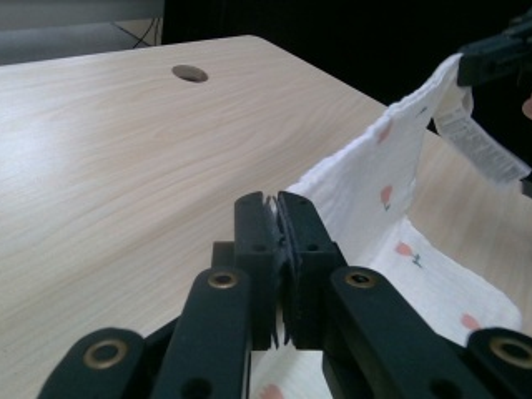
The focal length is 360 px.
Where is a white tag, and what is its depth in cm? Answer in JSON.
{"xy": [499, 165], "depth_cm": 28.2}
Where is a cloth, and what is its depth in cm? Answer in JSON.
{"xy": [463, 296], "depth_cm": 30.2}
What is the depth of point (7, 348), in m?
0.189
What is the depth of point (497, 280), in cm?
33.1
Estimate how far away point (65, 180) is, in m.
0.286
